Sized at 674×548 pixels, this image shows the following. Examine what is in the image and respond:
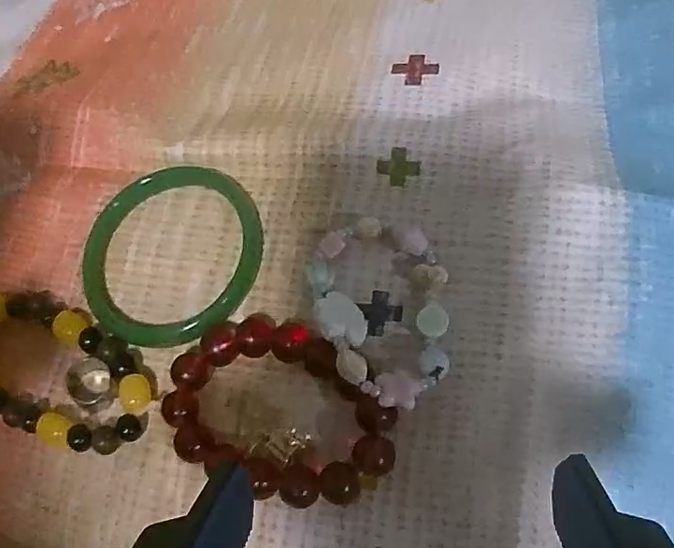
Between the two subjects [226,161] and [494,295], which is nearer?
[494,295]

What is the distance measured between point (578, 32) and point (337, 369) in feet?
0.642

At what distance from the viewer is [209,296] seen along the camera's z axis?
202mm

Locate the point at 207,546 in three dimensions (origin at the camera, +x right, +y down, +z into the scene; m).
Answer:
(-0.023, 0.044, 0.087)

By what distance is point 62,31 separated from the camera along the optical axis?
0.284 m

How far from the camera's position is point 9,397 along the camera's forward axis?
0.621 ft

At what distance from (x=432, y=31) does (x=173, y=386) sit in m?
0.187

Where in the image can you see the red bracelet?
(279, 411)

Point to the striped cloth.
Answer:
(601,112)

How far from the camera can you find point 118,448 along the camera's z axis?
181 millimetres

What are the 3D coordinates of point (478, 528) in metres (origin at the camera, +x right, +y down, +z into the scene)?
(0.041, 0.076, 0.156)

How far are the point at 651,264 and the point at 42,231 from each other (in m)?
0.241

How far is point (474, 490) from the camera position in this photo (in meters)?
0.161

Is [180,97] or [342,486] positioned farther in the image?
[180,97]

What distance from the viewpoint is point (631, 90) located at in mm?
221

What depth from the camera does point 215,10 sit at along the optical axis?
27.3cm

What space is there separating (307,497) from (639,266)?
13.7 cm

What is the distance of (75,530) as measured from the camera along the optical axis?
17.0 cm

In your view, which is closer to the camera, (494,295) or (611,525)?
(611,525)
